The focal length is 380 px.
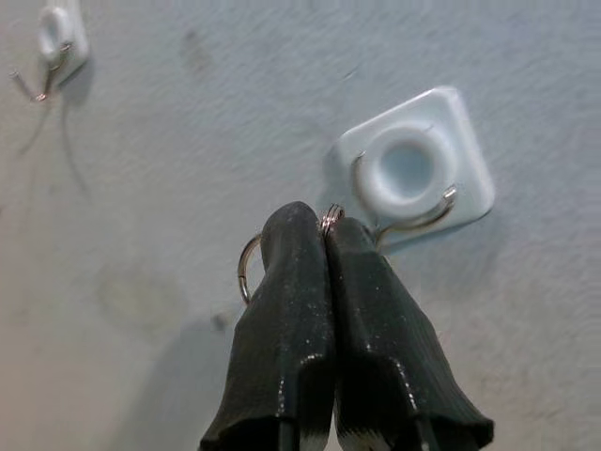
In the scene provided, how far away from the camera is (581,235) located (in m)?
0.10

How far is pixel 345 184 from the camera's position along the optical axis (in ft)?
0.45

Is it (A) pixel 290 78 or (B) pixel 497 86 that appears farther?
(A) pixel 290 78

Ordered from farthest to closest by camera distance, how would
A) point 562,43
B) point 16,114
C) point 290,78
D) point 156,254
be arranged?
1. point 16,114
2. point 156,254
3. point 290,78
4. point 562,43

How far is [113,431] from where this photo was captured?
0.765 feet

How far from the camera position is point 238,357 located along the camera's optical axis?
60 millimetres

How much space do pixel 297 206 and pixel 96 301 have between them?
0.18 metres

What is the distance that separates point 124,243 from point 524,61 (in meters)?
0.20

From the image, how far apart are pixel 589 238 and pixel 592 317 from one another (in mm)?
22

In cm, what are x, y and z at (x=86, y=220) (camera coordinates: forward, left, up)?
(22.5, 12.7, 0.0)

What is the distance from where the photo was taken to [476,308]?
0.392 feet

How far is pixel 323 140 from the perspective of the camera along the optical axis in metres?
0.14

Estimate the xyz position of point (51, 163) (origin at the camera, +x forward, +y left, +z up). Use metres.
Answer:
(0.239, 0.157, 0.037)

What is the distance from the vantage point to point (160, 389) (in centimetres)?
20.7

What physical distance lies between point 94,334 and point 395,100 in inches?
8.77

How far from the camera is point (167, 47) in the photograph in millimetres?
178

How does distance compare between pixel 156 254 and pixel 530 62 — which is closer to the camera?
pixel 530 62
